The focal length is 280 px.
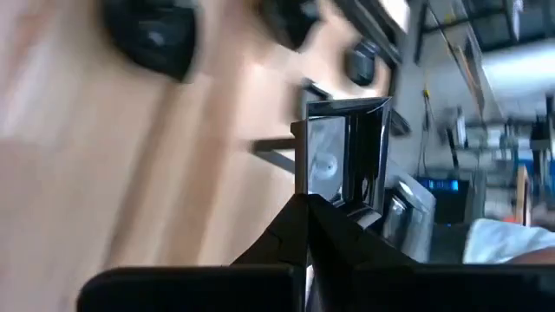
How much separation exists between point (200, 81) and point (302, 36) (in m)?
0.143

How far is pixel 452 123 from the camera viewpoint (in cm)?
347.0

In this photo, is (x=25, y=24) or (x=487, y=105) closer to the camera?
(x=25, y=24)

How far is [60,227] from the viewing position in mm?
203

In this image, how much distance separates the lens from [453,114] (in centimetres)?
368.3

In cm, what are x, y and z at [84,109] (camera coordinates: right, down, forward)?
(-15.1, -3.5, 21.1)

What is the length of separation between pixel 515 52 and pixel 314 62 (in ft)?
16.205

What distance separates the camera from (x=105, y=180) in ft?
0.730

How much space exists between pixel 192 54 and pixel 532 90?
5.177 meters

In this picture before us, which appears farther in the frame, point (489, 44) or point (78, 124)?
point (489, 44)

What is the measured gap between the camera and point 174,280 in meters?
0.035

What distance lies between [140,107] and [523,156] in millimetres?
3694

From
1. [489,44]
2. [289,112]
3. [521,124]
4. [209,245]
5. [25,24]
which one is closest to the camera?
[25,24]

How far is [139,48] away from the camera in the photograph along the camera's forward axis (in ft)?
0.711

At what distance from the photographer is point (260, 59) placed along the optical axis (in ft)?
1.088

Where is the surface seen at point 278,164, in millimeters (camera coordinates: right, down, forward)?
(-5, 11, 358)

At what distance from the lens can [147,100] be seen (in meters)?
0.244

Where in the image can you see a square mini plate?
[342,156]
